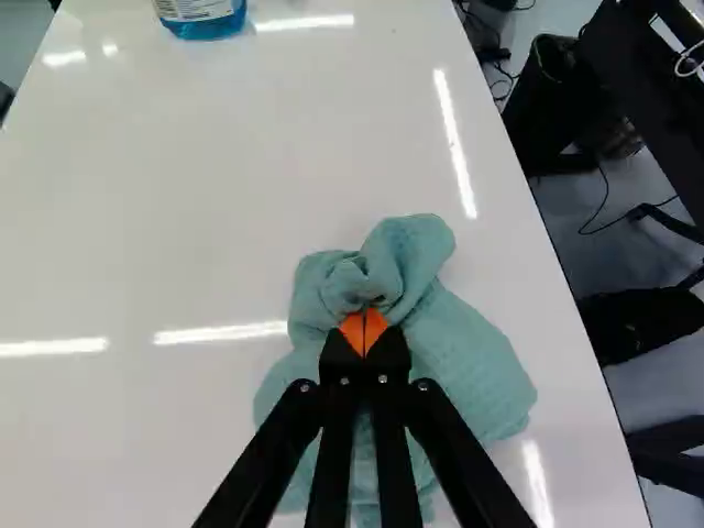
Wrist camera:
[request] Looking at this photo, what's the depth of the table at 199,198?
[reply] 0.256 m
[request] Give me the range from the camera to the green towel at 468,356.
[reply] 0.172 m
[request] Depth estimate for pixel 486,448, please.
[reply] 0.191 m
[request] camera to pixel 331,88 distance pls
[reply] 0.304 m
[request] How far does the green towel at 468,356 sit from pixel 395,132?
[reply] 0.239 m
